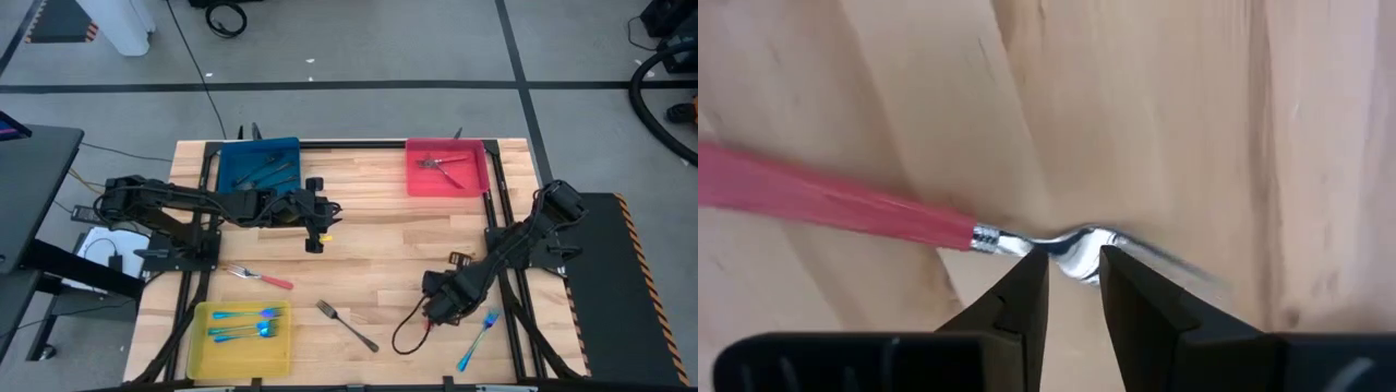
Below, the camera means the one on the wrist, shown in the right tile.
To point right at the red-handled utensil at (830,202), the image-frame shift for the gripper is up.
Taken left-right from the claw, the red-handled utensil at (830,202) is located 79 mm to the left.
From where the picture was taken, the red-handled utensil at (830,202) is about 113 mm away.
